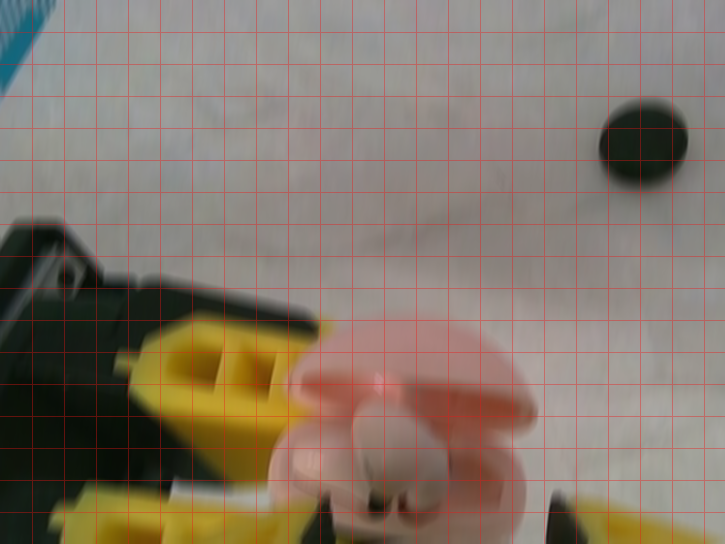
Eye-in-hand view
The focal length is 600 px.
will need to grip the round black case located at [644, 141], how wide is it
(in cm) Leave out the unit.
4.8
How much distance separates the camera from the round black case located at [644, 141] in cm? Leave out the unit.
34.5
